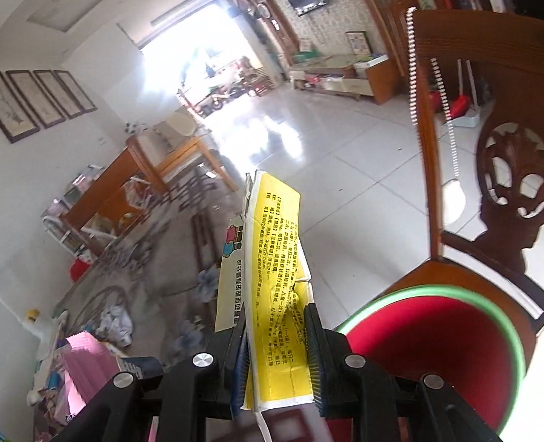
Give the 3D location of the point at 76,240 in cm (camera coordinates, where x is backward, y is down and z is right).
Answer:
(-109.5, 7.3, -102.6)

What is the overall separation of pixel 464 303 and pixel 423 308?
59mm

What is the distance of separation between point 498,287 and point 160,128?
11.688 feet

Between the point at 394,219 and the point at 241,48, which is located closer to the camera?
the point at 394,219

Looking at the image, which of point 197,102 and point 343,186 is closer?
point 343,186

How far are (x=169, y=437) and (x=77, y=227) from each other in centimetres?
98.5

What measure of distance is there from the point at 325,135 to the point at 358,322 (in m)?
2.123

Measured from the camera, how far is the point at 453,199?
501 millimetres

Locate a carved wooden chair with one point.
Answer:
(504, 198)

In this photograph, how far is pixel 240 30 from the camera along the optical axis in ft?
13.046

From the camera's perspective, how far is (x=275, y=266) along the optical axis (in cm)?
12.0

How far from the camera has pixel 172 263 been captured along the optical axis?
0.456 metres

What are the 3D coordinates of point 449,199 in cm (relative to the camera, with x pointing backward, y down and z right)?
(-49.3, -5.8, 39.7)

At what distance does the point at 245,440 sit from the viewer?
0.577ft

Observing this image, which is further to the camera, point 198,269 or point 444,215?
point 444,215

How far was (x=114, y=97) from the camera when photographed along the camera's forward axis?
2867 millimetres

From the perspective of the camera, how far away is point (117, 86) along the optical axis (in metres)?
2.816

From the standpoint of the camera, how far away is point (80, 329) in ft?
1.681
